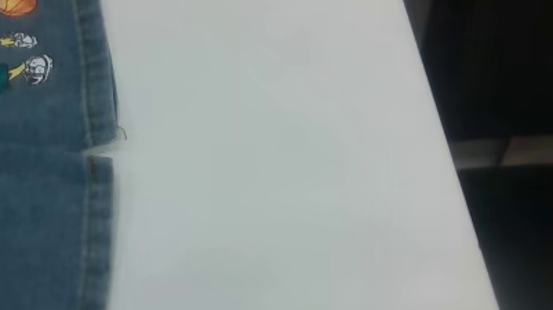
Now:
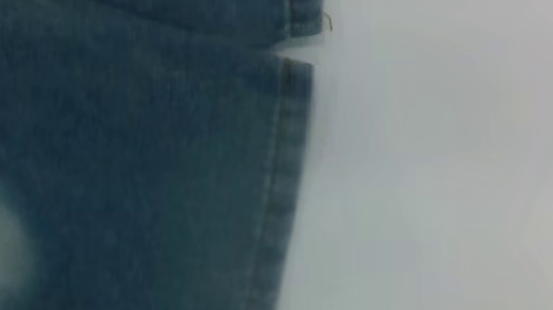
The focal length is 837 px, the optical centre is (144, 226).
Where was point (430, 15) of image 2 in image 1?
[200, 120]
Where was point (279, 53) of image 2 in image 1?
[83, 153]
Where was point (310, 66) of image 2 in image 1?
[110, 159]
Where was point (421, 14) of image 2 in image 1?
[193, 120]
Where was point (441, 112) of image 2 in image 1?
[219, 184]
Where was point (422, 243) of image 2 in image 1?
[218, 281]
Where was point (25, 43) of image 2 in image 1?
out of view
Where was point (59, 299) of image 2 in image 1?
out of view
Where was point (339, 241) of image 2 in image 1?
[150, 289]
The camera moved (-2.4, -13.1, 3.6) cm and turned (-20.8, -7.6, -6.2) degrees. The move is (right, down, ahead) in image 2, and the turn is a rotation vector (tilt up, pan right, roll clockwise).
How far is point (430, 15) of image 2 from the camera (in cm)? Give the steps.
Same point in image 1: (200, 120)
Lens distortion: small
With the camera's turn undone = (200, 120) rotated by (20.8, 7.6, 6.2) degrees = (359, -210)
Shift in y = -210 - 15 = -225 px
Pixels from centre = -210 - 226 = -436 px
Depth = (focal length · move down - pixels from centre · move ahead) / shift = (837 · (-13.1) - (-436) · 3.6) / (-225) = (-10964.7 - (-1569.6)) / (-225) = -9395.1 / (-225) = 41.8 cm
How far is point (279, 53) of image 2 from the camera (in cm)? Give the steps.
Same point in image 1: (83, 153)
Lens distortion: small
With the camera's turn undone = (83, 153) rotated by (20.8, 7.6, 6.2) degrees = (222, -179)
Shift in y = -179 - 53 = -232 px
Pixels from centre = -179 - 226 = -405 px
Depth = (focal length · move down - pixels from centre · move ahead) / shift = (837 · (-13.1) - (-405) · 3.6) / (-232) = (-10964.7 - (-1458)) / (-232) = -9506.7 / (-232) = 41.0 cm
